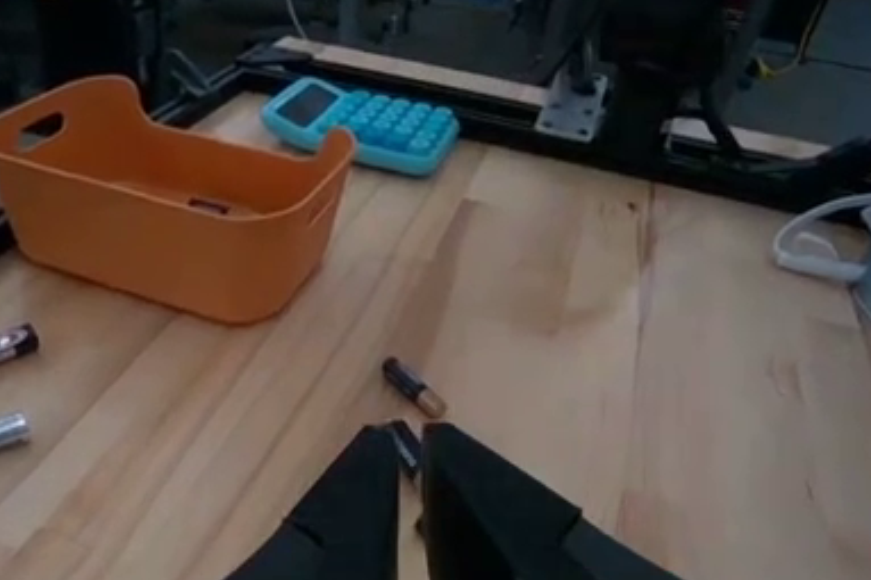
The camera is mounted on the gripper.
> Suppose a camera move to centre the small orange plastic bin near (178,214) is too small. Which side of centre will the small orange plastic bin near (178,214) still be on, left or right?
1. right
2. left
2
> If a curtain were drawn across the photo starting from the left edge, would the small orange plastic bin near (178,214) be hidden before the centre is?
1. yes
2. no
1
